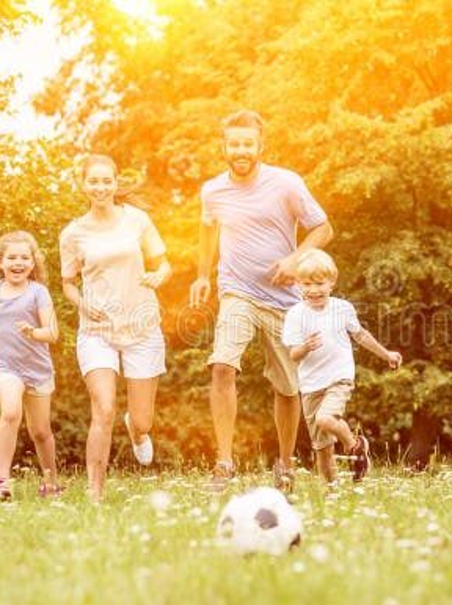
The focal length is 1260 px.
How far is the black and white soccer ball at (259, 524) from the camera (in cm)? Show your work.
Edges: (217, 522), (303, 522)
True size ≈ 36.0 cm
Size in the image = 303 - 217 = 86 px
Distance = focal length × true size / size in the image = 1260 × 36.0 / 86 = 527.4 cm
